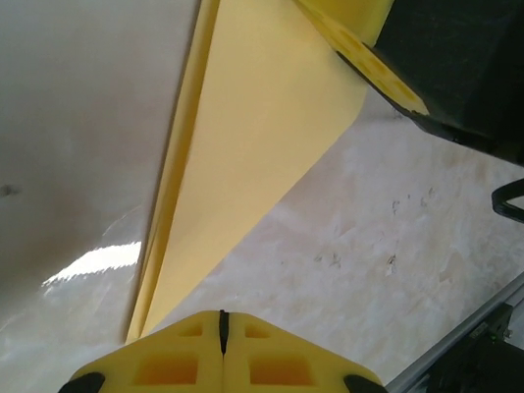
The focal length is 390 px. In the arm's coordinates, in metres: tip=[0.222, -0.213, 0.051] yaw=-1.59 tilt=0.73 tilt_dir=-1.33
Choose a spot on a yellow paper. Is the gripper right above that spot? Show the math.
Yellow paper: pixel (279, 97)
Spot straight below the gripper: (143, 273)
Offset right in the picture ≈ 0.057 m
Offset up in the picture ≈ 0.053 m
Picture right, in the arm's axes = (cos(yaw), sin(yaw)) = (cos(-1.59), sin(-1.59)) = (-0.019, -1.000)
Picture up, in the arm's axes = (-sin(yaw), cos(yaw)) = (1.000, -0.019)
Move = offset right · picture right + offset up · picture up = 0.057 · (-0.019, -1.000) + 0.053 · (1.000, -0.019) = (0.052, -0.058) m
Target = tip + move = (0.222, -0.213) + (0.052, -0.058) = (0.274, -0.271) m
Distance to move = √(0.052² + (-0.058)²) = 0.078 m
Lined up (within 0.02 m)? 0.078 ≥ 0.02, so no
